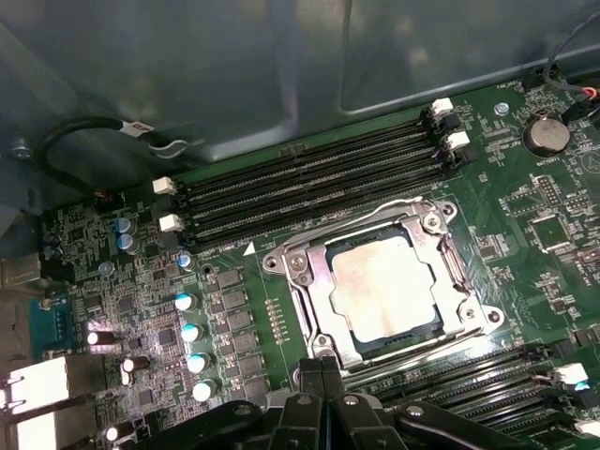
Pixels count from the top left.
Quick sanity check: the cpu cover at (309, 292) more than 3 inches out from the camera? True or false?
true

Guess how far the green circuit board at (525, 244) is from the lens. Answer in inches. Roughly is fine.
approximately 7 inches

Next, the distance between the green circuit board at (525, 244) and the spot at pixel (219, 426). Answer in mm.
approximately 166 millimetres

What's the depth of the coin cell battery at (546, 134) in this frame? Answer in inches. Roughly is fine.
approximately 8 inches

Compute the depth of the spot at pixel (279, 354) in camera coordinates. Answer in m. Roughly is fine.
approximately 0.17 metres

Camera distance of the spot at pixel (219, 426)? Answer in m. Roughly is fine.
approximately 0.10 metres

